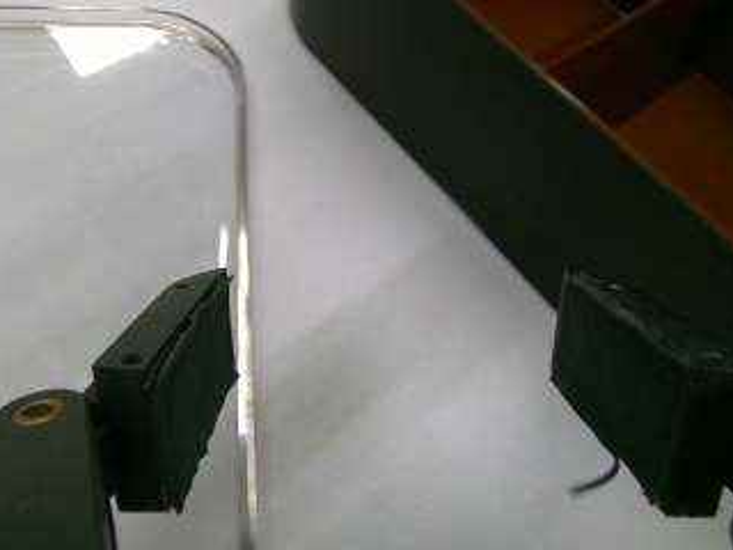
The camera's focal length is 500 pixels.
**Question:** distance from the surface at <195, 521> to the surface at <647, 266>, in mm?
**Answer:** 133 millimetres

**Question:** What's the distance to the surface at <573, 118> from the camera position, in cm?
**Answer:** 11.7 centimetres

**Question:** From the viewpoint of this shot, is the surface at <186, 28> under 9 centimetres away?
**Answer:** no

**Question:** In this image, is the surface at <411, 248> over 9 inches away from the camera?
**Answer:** no

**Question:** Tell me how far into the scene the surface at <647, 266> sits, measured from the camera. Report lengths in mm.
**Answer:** 125 millimetres

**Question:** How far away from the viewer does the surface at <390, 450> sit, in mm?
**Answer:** 141 millimetres

